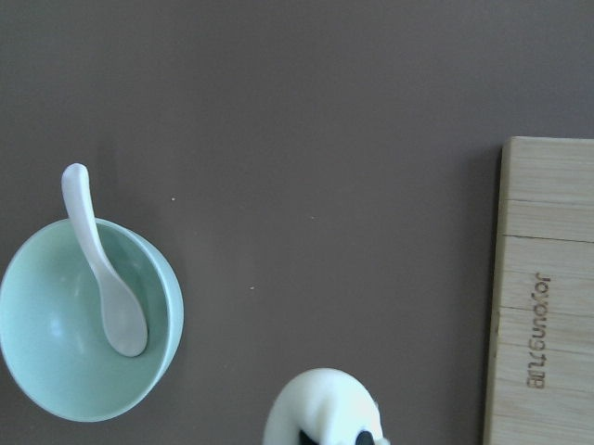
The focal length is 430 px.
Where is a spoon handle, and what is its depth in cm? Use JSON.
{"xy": [75, 176], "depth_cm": 27.0}
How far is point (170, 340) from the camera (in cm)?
26.9
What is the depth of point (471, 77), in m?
0.293
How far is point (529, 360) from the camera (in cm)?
26.1
